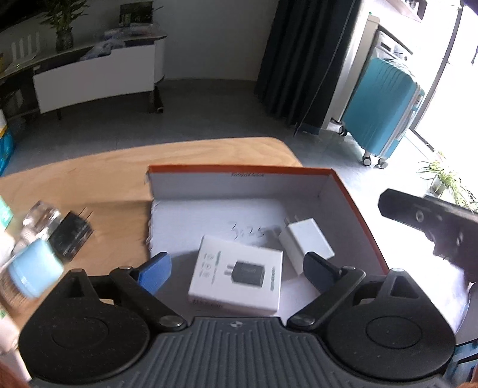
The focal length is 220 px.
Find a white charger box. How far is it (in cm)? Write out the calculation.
Position in the image: (234, 276)
Opposite edges: (194, 267), (280, 285)
Span in the image = √((280 - 194)² + (285 - 267)²) = 88 px
True span ≈ 7.3 cm
Depth = focal length · true span / span in the image = 220 · 7.3 / 88 = 18.2 cm
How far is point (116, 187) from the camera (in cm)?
25.0
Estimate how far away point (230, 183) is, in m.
0.250
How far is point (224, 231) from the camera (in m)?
0.236
